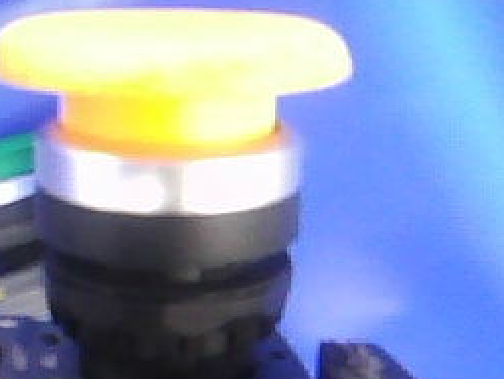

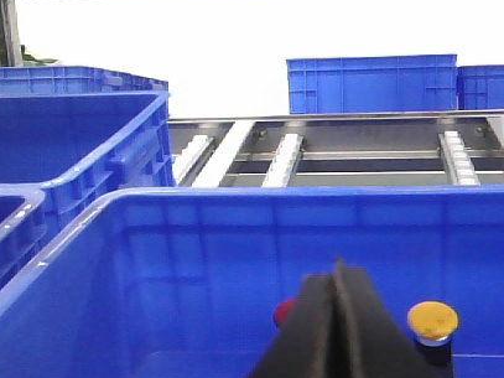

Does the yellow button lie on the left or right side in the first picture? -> Left
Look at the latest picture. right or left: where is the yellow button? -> Right
